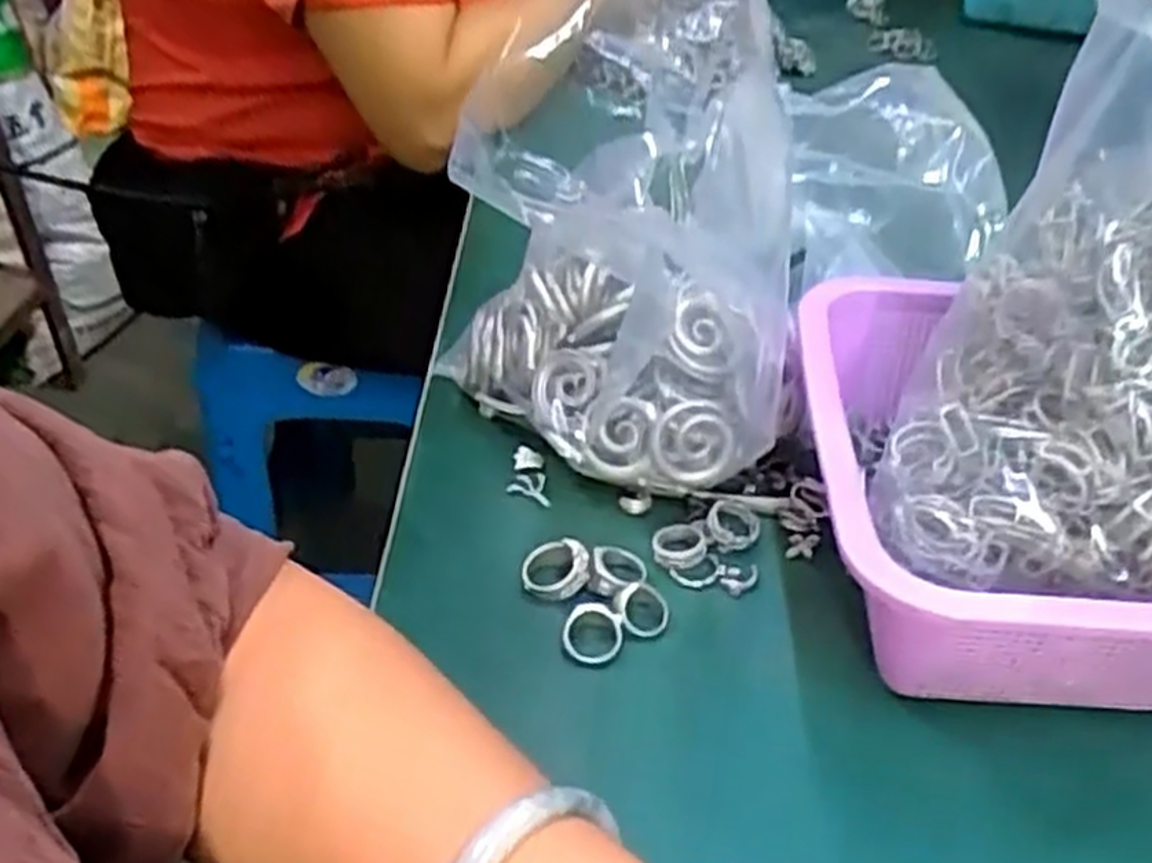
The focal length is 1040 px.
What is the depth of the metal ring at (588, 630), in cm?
41.3
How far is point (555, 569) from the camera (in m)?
0.43
